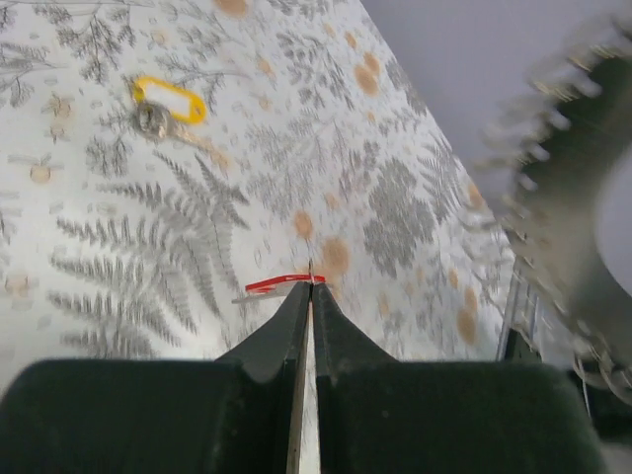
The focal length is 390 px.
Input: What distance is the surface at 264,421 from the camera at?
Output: 5.2 centimeters
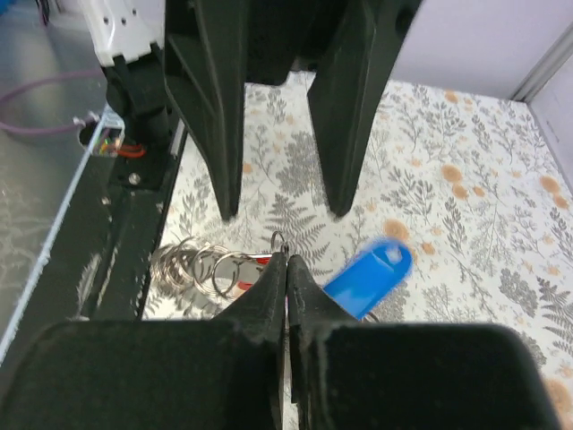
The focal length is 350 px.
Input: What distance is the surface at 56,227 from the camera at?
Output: 44.5 centimeters
